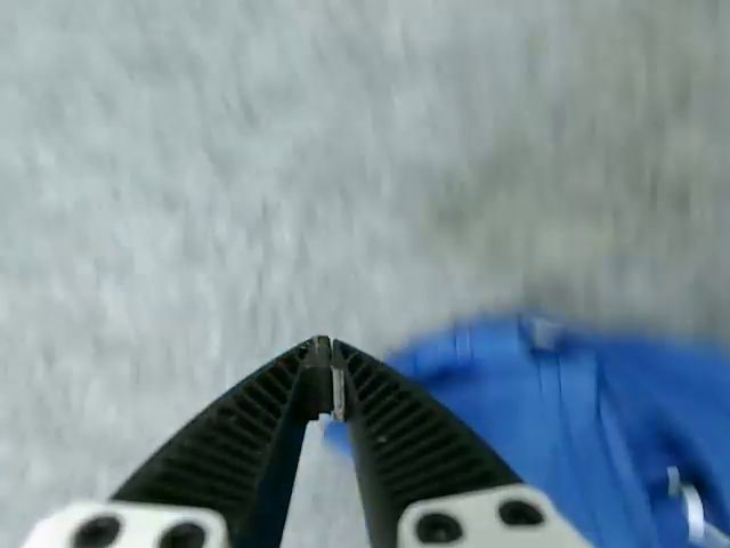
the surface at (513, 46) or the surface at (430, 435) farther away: the surface at (513, 46)
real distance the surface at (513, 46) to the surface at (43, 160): 14 cm
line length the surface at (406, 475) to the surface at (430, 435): 1 cm
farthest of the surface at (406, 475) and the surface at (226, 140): the surface at (226, 140)
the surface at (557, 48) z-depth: 15 cm
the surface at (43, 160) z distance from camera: 16 cm
